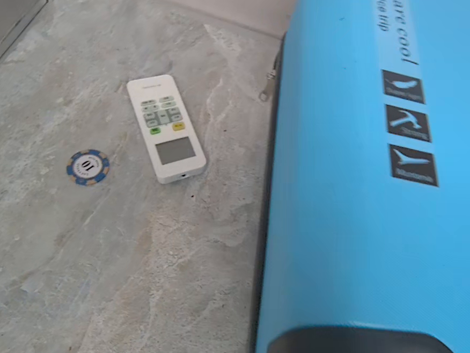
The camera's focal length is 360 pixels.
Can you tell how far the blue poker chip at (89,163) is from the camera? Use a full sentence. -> The blue poker chip at (89,163) lies at roughly 380 mm from the camera.
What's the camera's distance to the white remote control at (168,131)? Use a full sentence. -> From the lens, the white remote control at (168,131) is about 402 mm away.
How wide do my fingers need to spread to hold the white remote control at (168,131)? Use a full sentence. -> The estimated width of the white remote control at (168,131) is 53 mm.
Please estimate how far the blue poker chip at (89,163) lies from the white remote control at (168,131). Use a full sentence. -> The distance from the blue poker chip at (89,163) to the white remote control at (168,131) is 85 mm.
